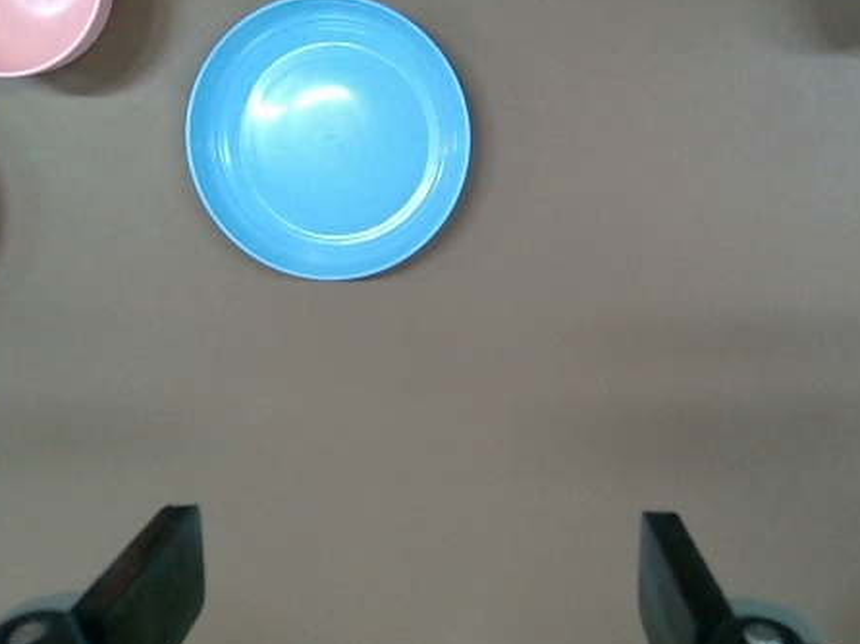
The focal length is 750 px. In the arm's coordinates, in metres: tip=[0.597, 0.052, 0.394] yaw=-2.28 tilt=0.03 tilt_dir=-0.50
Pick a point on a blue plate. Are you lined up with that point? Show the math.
Blue plate: at (328, 137)
Going straight down, the gripper lands at: (461, 290)
Gap right in the image: about -0.094 m
Gap up in the image: about 0.113 m
Image right, in the arm's axes = (cos(yaw), sin(yaw)) = (cos(-2.28), sin(-2.28)) = (-0.651, -0.759)
Image up, in the arm's axes = (-sin(yaw), cos(yaw)) = (0.759, -0.651)
Move = gap right * image right + gap up * image up = -0.094 * (-0.651, -0.759) + 0.113 * (0.759, -0.651) = (0.147, -0.002) m
Target = tip + move = (0.597, 0.052) + (0.147, -0.002) = (0.744, 0.050) m
Length of the move = sqrt(0.147^2 + (-0.002)^2) = 0.147 m
Lined up (within 0.02 m)? 0.147 >= 0.02, so no
